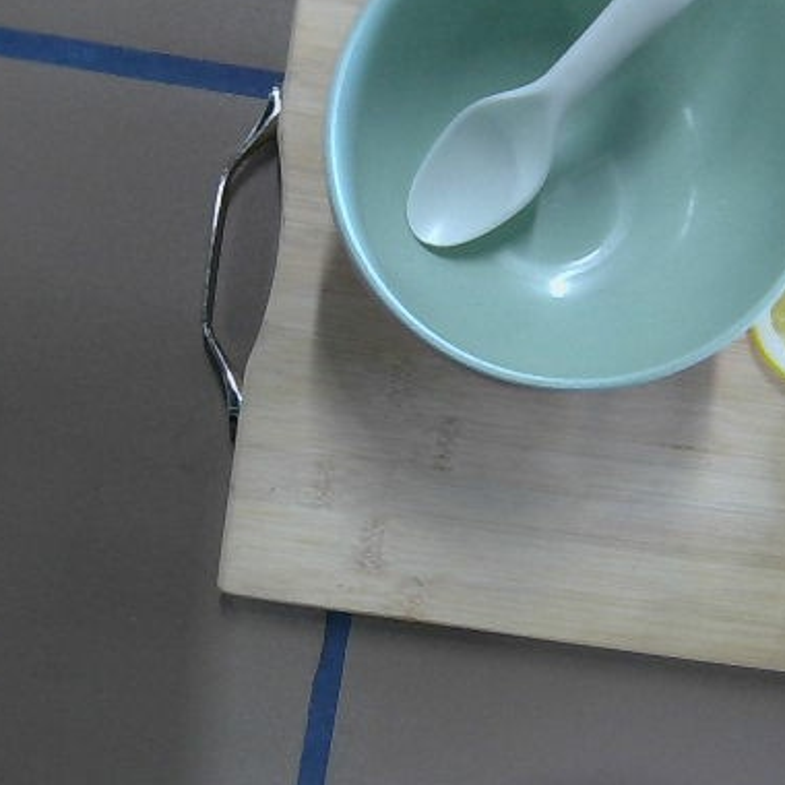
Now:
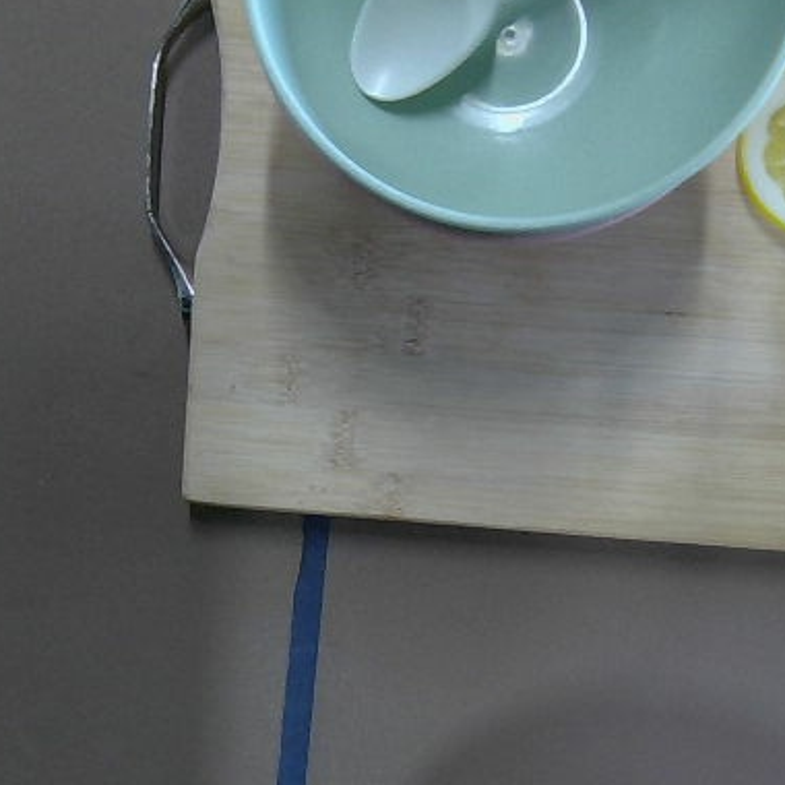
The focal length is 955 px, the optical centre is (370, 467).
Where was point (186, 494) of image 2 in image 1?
[221, 586]
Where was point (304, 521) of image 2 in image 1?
[328, 615]
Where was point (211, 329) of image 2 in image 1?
[256, 434]
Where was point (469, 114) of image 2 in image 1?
[512, 265]
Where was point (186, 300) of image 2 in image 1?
[235, 406]
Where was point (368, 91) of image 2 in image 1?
[421, 237]
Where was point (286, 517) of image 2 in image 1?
[311, 611]
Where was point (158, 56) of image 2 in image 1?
[223, 180]
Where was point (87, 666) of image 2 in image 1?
[113, 740]
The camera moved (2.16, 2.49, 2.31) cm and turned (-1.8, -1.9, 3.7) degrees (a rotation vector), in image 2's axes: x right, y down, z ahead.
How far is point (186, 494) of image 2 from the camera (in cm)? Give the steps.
In image 1: (221, 586)
Lens distortion: small
With the camera's turn undone = (221, 586) rotated by (1.8, 1.9, -3.7) degrees = (261, 563)
Disparity in x = 261 - 186 = 75 px
Pixels from centre = 261 - 370 = -109 px
Depth = (focal length × move right - pixels from centre × move ahead) / disparity = (955 × 2.16 - (-109) × 2.31) / 75 = (2062.8 - (-251.79)) / 75 = 2314.59 / 75 = 30.9 cm
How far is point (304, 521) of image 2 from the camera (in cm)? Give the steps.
In image 1: (328, 615)
Lens distortion: small
With the camera's turn undone = (328, 615) rotated by (1.8, 1.9, -3.7) degrees = (368, 586)
Disparity in y = 586 - 521 = 65 px
Pixels from centre = 586 - 467 = 119 px
Depth = (focal length × move down - pixels from centre × move ahead) / disparity = (955 × 2.49 - 119 × 2.31) / 65 = (2377.95 - 274.89) / 65 = 2103.06 / 65 = 32.4 cm
